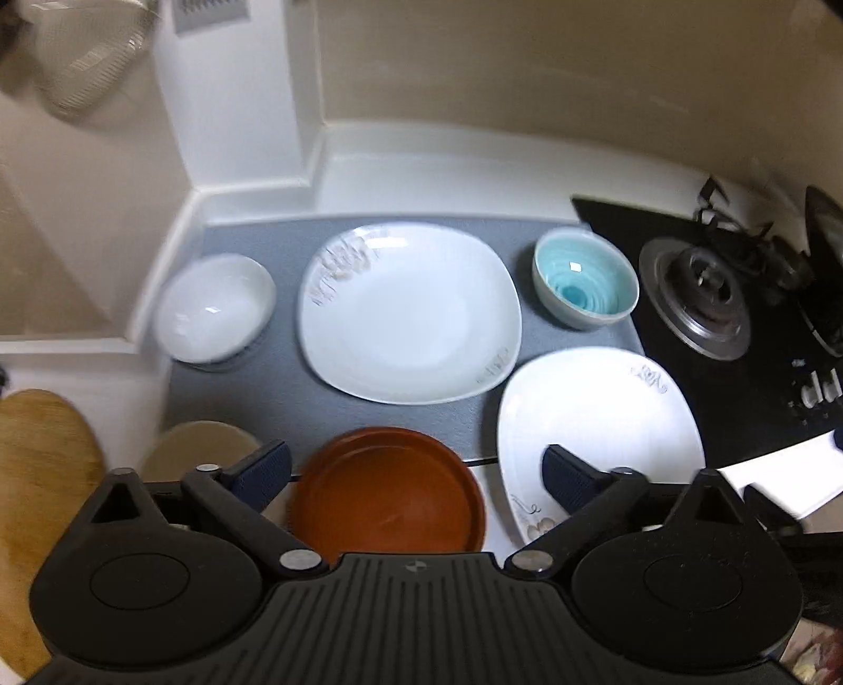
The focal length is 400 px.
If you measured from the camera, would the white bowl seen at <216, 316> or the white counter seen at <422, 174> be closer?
white bowl
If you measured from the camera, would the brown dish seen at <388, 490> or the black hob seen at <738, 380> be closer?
brown dish
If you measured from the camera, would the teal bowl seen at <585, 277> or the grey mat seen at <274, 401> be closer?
grey mat
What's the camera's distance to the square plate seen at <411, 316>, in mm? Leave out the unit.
375
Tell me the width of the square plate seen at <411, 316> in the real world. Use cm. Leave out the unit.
20.5
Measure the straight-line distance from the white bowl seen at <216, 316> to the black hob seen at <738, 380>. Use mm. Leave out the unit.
597
